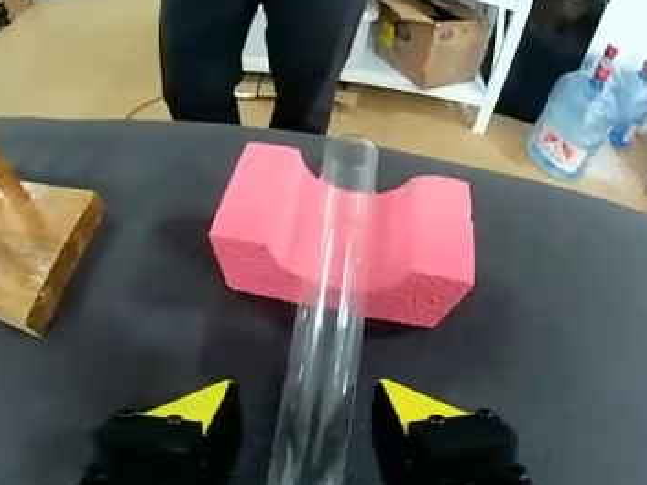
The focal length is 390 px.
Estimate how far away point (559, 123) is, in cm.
114.1
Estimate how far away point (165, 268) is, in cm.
14.8
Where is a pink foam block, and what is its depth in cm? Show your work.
Position in the image: (391, 249)
Edge pixels: (216, 212), (476, 260)
Apparent size = √((476 − 216)² + (260 − 212)²) = 264 px
True size ≈ 8.2 cm
Distance from the camera = focal length × true size ÷ apparent size = 390 × 8.2 ÷ 264 = 12.1 cm
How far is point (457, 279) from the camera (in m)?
0.109
